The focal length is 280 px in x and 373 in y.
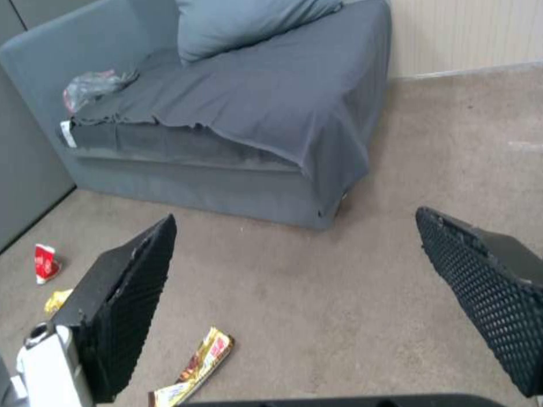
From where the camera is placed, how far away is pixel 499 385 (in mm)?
442

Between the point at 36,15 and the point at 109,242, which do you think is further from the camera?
the point at 36,15

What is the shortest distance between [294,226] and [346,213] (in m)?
0.15

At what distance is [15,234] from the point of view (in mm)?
1266

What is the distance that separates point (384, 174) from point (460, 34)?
0.59m

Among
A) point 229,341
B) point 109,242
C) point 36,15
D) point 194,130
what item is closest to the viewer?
point 229,341

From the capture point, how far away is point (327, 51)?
797 millimetres

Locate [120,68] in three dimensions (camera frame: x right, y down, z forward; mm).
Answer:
(-765, -513, 1430)

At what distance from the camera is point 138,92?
1.07 meters

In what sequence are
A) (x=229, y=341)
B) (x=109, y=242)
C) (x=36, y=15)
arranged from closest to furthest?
1. (x=229, y=341)
2. (x=109, y=242)
3. (x=36, y=15)

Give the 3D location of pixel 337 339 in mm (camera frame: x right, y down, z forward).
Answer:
(133, 206, 568)

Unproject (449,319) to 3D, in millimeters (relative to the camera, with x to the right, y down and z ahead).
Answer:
(338, 166, 534)

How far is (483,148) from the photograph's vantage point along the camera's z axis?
0.80 meters

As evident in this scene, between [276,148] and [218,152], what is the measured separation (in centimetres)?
18.7

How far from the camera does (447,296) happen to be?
1.852ft

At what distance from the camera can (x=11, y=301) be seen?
0.97 m

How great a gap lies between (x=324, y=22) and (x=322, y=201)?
0.61m

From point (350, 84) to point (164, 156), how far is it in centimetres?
55.5

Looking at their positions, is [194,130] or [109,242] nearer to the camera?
[194,130]

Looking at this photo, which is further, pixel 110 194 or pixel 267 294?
pixel 110 194

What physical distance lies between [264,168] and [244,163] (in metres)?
0.05

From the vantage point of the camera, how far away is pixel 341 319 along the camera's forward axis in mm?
597

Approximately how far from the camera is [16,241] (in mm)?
1263
